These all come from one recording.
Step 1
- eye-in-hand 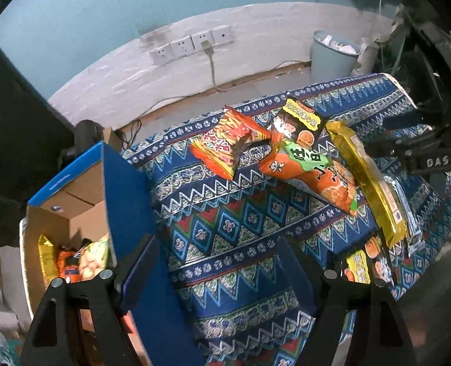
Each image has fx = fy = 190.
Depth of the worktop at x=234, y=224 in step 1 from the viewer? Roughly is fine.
Approx. 24 cm
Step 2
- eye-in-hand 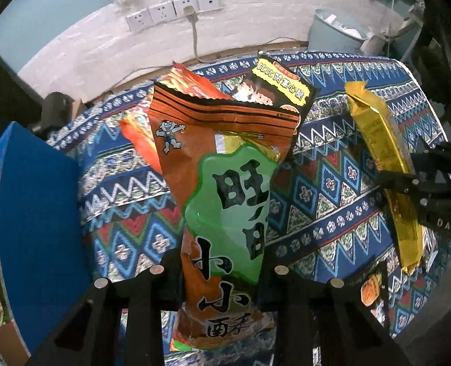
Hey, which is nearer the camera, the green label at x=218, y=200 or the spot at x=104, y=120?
The green label at x=218, y=200
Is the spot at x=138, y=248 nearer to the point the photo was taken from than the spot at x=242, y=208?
No
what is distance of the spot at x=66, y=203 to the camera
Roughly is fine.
Approx. 14 cm
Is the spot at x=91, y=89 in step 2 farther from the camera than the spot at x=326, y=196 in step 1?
Yes
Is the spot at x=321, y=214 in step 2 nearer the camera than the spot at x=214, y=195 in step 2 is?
No
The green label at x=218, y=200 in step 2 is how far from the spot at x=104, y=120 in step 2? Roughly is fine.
Approx. 20 cm
